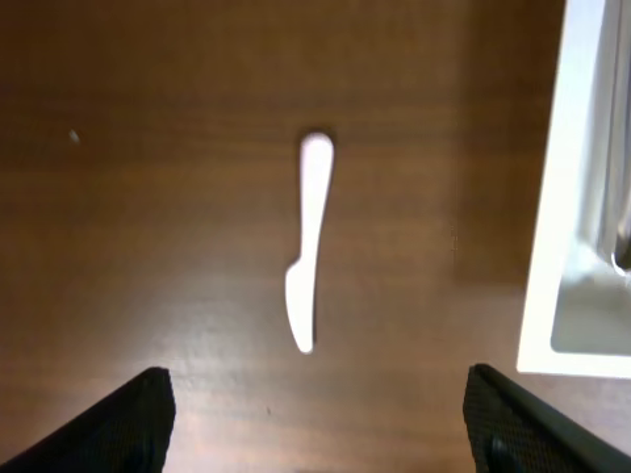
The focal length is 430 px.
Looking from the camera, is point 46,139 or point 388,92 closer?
point 388,92

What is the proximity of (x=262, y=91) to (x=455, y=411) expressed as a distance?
0.965 feet

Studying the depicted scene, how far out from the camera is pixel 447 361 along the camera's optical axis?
0.336 meters

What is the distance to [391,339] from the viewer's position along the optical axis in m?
0.339

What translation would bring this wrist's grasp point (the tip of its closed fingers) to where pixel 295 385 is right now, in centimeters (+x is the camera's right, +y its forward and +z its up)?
(-1.8, 27.4, -9.5)

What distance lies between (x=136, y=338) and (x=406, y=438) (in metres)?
0.254

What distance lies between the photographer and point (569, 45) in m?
0.211

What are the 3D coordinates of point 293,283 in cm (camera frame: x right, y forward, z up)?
(-1.7, 33.6, -3.7)

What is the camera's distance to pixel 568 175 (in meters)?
0.230

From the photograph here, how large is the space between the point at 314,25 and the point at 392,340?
237 millimetres

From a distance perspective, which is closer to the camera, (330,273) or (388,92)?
(388,92)

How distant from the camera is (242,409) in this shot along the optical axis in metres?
0.388

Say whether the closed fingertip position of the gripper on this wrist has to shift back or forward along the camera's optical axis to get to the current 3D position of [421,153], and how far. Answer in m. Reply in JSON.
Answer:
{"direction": "forward", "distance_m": 0.194}

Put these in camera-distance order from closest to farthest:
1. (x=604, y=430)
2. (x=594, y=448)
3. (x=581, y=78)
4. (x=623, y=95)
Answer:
1. (x=594, y=448)
2. (x=581, y=78)
3. (x=623, y=95)
4. (x=604, y=430)

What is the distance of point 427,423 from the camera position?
14.10 inches

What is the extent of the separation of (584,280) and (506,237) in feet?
0.207

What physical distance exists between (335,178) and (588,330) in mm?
199

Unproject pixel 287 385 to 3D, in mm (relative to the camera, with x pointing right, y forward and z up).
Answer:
(-24, 370, -130)

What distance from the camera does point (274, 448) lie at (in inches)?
15.60

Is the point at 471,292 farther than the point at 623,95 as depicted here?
Yes

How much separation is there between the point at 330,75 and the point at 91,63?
0.575 ft

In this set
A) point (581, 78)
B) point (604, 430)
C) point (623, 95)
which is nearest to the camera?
point (581, 78)

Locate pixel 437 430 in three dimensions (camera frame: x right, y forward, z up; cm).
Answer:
(10.3, 35.8, -16.5)

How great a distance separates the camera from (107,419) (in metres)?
0.069

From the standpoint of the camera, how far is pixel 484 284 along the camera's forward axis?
0.311 meters

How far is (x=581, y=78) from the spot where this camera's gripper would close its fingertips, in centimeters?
21.5

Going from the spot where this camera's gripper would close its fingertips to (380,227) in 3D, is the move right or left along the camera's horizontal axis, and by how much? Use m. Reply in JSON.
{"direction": "right", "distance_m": 0.047}
